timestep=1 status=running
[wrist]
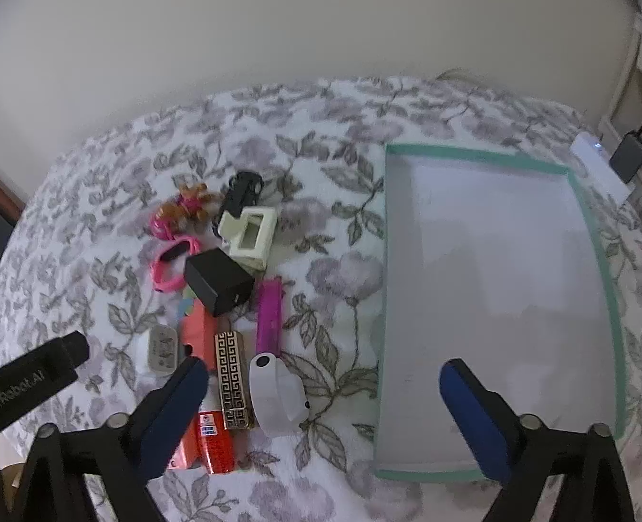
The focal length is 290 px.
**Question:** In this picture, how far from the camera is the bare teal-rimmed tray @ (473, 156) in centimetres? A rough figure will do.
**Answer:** 27 centimetres

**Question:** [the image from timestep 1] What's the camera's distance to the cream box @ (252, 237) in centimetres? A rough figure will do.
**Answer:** 26 centimetres

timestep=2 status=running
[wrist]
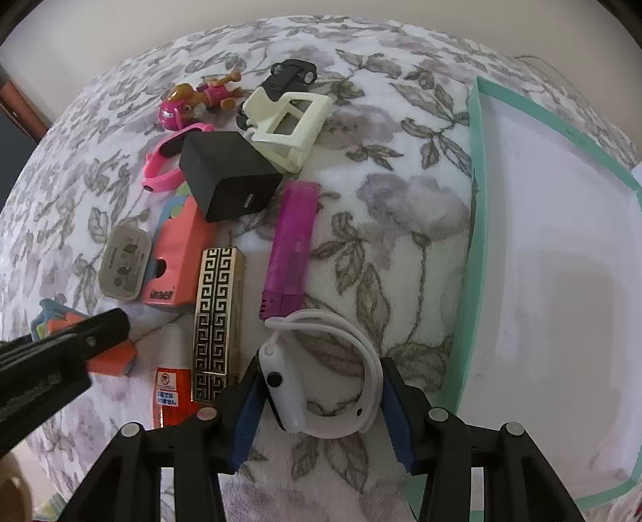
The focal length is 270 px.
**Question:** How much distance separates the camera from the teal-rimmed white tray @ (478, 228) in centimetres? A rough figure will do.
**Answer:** 12 centimetres

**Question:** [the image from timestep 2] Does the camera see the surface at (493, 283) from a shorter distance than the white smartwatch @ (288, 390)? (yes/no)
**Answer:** no

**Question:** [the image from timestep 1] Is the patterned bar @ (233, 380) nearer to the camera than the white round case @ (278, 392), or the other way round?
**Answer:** the white round case

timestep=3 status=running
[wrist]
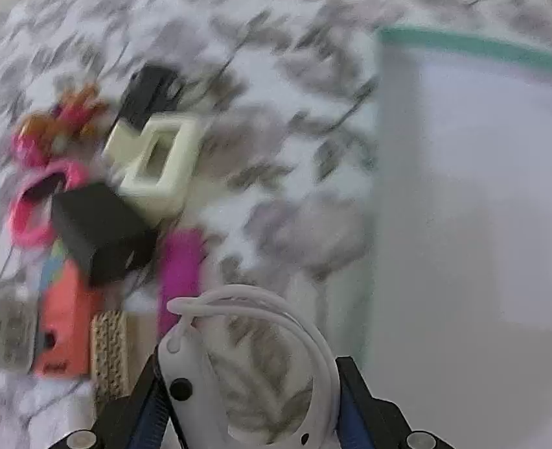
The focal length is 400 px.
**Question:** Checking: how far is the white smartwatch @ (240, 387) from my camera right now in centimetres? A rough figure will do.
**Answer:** 18 centimetres

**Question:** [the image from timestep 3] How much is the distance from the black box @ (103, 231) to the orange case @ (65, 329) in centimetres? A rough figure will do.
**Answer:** 6 centimetres

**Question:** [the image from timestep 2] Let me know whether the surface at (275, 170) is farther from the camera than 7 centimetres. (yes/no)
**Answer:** yes

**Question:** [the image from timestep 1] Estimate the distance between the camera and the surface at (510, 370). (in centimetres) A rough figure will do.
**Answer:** 19 centimetres

